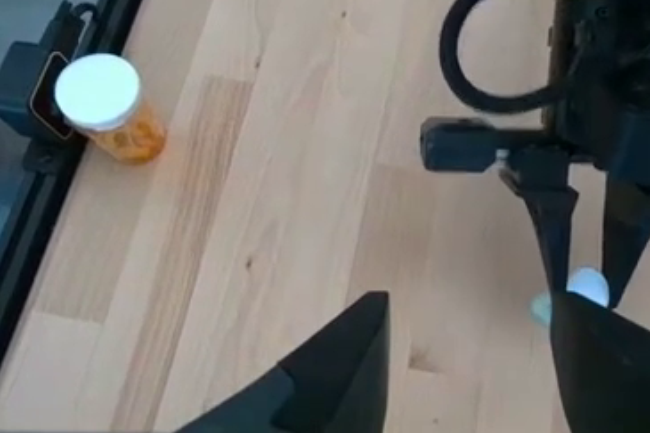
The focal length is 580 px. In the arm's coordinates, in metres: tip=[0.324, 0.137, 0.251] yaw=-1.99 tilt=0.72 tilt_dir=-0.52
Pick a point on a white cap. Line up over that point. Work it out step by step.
White cap: pixel (98, 81)
Going straight down, the gripper lands at: (383, 406)
Error right in the image ≈ -0.171 m
Error up in the image ≈ 0.170 m
Image right, in the arm's axes = (cos(yaw), sin(yaw)) = (cos(-1.99), sin(-1.99)) = (-0.407, -0.913)
Image up, in the arm's axes = (-sin(yaw), cos(yaw)) = (0.913, -0.407)
Move = error right * image right + error up * image up = -0.171 * (-0.407, -0.913) + 0.170 * (0.913, -0.407) = (0.225, 0.087) m
Goal = tip + move = (0.324, 0.137) + (0.225, 0.087) = (0.549, 0.224) m
Length of the move = sqrt(0.225^2 + 0.087^2) = 0.241 m
Lined up before the move (within 0.02 m)? 0.241 >= 0.02, so no
